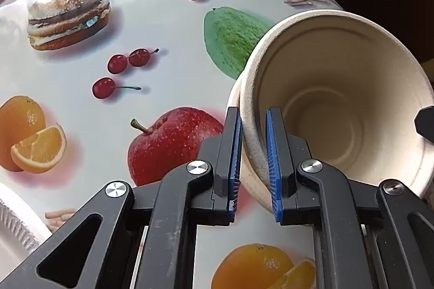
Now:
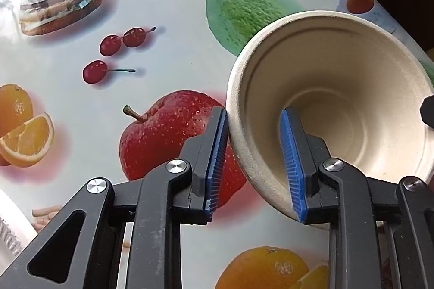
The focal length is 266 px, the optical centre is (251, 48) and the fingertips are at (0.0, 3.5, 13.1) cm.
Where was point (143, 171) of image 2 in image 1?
[153, 176]
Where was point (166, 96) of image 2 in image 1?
[169, 112]
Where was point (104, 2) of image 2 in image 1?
[110, 23]
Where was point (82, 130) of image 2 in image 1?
[92, 141]
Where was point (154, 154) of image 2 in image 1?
[159, 163]
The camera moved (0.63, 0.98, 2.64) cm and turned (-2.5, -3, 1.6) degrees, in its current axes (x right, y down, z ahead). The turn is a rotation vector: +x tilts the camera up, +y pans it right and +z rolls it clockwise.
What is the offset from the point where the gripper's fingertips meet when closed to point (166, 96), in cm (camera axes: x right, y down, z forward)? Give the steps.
Match in image 1: (169, 112)
Lens distortion: small
With the camera's turn undone = (169, 112) rotated by (2.5, 3, -1.6) degrees = (186, 101)
Disparity in x = 186 − 166 = 20 px
Pixels from centre = 186 − 251 = -65 px
Depth = (focal length × move right − pixels from centre × move ahead) / disparity = (266 × 0.63 − (-65) × 2.64) / 20 = (167.58 − (-171.6)) / 20 = 339.18 / 20 = 17.0 cm
Right of the camera ≈ -5.7 cm
Down from the camera ≈ 3.3 cm
Offset = (right, down, depth) − fingertips = (-5.7, 3.3, 17.0) − (0.0, 3.5, 13.1) = (-5.7, -0.2, 3.9) cm
Would closing now pinch that exact spot? no
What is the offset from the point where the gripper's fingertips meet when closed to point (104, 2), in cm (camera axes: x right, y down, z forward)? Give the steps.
Match in image 1: (110, 23)
Lens distortion: too large to triangulate
Depth by eye ≈ 20.6 cm
Right of the camera ≈ -13.0 cm
Down from the camera ≈ -4.0 cm
Offset = (right, down, depth) − fingertips = (-13.0, -4.0, 20.6) − (0.0, 3.5, 13.1) = (-13.0, -7.5, 7.5) cm
Would closing now pinch that exact spot? no
